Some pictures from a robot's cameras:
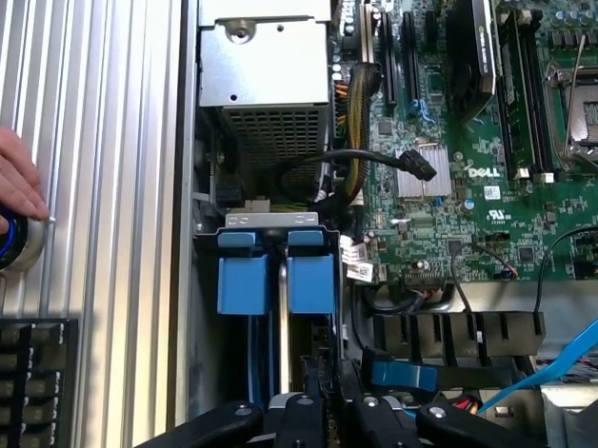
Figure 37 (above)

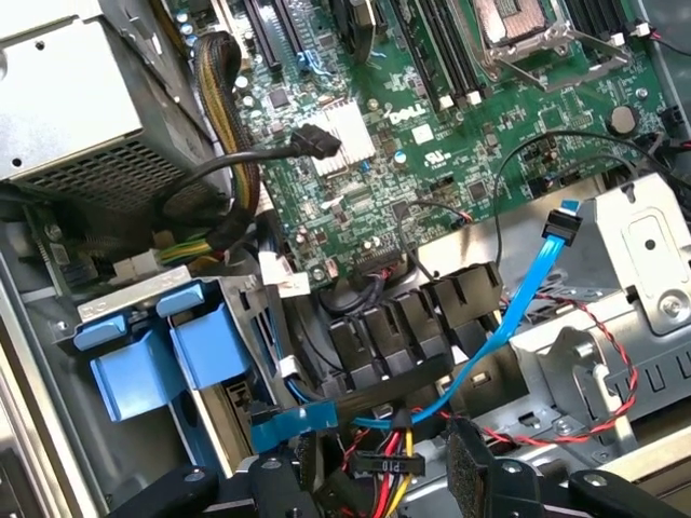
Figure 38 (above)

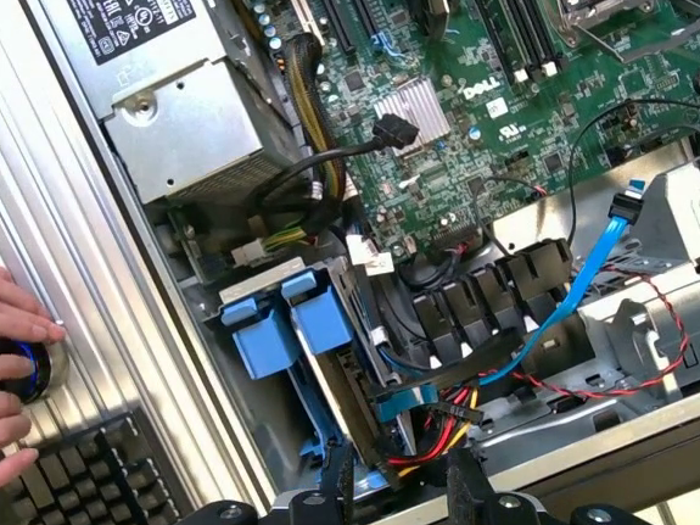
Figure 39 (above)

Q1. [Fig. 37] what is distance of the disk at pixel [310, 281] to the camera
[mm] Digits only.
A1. 175

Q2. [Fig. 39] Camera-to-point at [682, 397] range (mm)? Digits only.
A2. 220

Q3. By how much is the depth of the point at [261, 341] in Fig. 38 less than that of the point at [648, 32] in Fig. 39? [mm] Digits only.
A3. 144

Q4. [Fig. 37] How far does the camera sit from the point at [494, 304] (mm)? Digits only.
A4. 320

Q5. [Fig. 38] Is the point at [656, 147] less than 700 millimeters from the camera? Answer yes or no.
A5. yes

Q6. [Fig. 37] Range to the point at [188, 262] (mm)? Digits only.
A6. 164

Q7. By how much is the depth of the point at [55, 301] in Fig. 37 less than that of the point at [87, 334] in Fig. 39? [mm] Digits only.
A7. 79

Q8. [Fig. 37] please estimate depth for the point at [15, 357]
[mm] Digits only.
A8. 291

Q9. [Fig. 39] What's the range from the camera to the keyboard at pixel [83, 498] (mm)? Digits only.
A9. 388

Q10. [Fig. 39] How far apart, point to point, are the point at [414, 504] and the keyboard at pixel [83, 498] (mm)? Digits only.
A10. 307

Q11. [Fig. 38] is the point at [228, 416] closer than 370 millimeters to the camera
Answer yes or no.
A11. yes

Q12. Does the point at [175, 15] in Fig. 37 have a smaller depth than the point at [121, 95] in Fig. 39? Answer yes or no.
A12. no

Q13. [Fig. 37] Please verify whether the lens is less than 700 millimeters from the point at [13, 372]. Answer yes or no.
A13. yes

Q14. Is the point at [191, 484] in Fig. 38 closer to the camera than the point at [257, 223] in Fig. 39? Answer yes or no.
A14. yes

